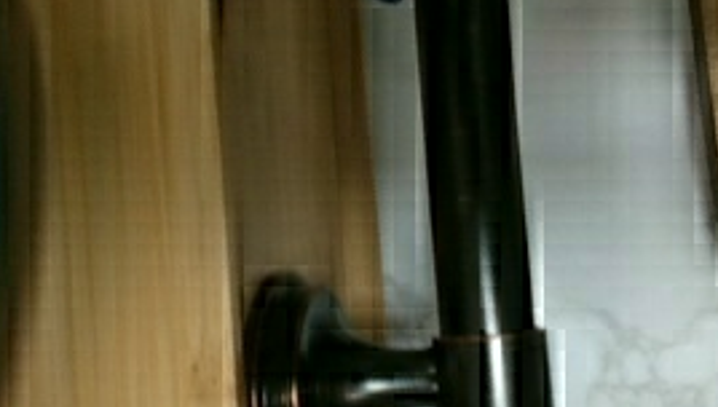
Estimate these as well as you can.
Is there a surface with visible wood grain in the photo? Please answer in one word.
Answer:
Yes
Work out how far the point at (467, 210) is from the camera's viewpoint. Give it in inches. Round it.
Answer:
Its depth is about 7 inches.
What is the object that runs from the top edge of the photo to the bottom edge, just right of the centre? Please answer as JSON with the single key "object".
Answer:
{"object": "dark metal bar"}
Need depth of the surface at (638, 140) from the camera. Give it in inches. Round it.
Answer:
Estimated at 10 inches.
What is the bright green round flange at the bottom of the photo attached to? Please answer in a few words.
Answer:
The flange is dark, not bright green.
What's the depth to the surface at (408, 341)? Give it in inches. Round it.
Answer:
That's 10 inches.
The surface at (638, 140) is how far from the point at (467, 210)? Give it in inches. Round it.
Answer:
Close to 4 inches.
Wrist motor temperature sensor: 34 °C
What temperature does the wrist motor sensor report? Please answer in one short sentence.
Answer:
The wrist motor sensor reports a temperature of 34 °C.
